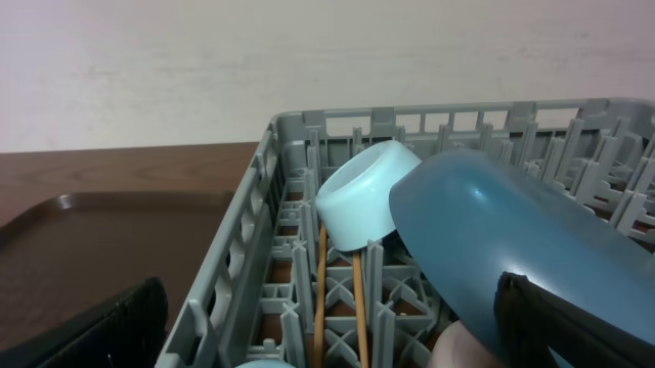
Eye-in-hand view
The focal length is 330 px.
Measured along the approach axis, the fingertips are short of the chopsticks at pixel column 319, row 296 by 14.2 centimeters.
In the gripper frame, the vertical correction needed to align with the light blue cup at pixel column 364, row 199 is 5.1 centimeters down.
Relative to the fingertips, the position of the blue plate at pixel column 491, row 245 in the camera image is higher.
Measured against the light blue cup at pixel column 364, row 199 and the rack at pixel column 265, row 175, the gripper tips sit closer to the light blue cup.
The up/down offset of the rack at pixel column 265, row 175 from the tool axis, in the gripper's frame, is 6.7 centimeters down.
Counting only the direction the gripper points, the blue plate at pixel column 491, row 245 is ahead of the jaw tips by 5.3 centimeters.
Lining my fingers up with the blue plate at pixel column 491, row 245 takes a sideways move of 7.5 centimeters to the right.
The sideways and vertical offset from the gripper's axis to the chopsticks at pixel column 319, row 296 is 0.5 centimeters to the left and 13.3 centimeters down.
